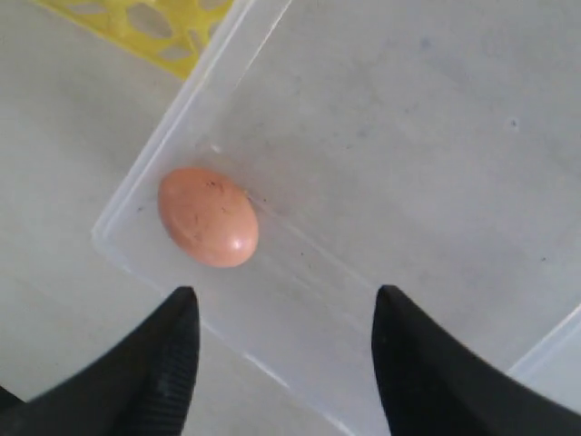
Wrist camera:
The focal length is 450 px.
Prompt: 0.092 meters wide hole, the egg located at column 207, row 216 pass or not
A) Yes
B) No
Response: A

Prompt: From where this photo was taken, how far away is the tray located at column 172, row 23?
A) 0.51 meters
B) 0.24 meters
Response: B

